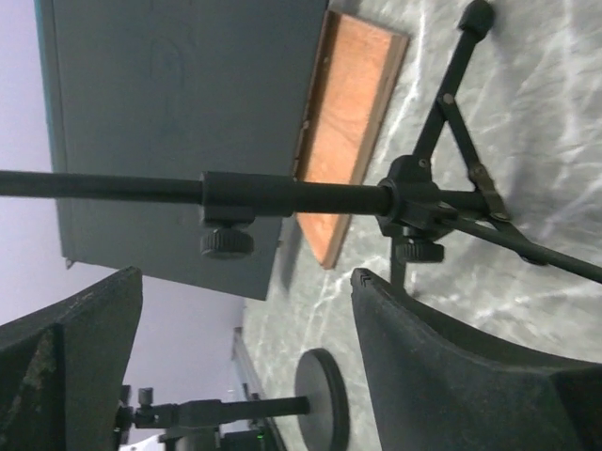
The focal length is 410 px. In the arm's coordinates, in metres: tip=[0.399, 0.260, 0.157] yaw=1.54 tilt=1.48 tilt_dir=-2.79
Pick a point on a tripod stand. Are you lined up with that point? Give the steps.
Tripod stand: at (278, 195)
Going straight down, the gripper lands at: (561, 288)
Gap right in the picture ≈ -0.012 m
Gap up in the picture ≈ 0.037 m
Picture right, in the arm's axes = (cos(yaw), sin(yaw)) = (cos(1.54), sin(1.54)) = (0.031, 1.000)
Picture up, in the arm's axes = (-sin(yaw), cos(yaw)) = (-1.000, 0.031)
Move = gap right × picture right + gap up × picture up = -0.012 × (0.031, 1.000) + 0.037 × (-1.000, 0.031) = (-0.037, -0.011) m
Goal = tip + move = (0.399, 0.260) + (-0.037, -0.011) = (0.362, 0.249) m
Length of the move = √((-0.037)² + (-0.011)²) = 0.039 m
Lined up (within 0.02 m)? 0.039 ≥ 0.02, so no
